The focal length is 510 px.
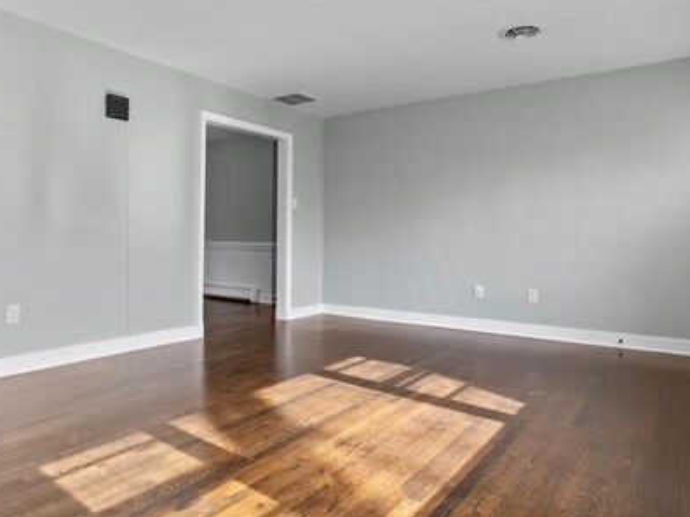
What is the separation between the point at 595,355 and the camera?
4.29 metres

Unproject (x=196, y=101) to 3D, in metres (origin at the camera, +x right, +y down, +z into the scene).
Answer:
(-1.40, -1.46, 4.67)

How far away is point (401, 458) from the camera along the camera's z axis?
2229 millimetres

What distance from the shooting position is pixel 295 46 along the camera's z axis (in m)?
3.94

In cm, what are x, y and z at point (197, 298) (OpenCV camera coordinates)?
(-139, 37, 475)

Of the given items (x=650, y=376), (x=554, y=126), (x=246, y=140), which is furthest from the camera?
(x=246, y=140)

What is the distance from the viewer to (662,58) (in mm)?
4331

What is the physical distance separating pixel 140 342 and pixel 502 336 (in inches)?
130

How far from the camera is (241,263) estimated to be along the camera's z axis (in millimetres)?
7403

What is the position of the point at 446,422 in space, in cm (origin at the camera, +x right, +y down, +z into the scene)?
(51, 83, 268)

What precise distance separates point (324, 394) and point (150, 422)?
1.01 meters

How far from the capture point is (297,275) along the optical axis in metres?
6.01

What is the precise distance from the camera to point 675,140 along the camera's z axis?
14.4 ft

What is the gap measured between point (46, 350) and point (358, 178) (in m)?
3.77

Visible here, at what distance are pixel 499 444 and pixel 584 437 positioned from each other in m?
0.45

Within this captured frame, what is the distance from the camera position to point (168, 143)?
4.41m

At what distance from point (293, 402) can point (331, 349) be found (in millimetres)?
1451

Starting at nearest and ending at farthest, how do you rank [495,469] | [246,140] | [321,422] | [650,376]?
[495,469] < [321,422] < [650,376] < [246,140]

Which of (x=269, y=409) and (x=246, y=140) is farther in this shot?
(x=246, y=140)

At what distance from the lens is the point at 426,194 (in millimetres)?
5622

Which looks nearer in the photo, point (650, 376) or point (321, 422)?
point (321, 422)

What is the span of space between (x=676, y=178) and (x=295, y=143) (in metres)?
3.68
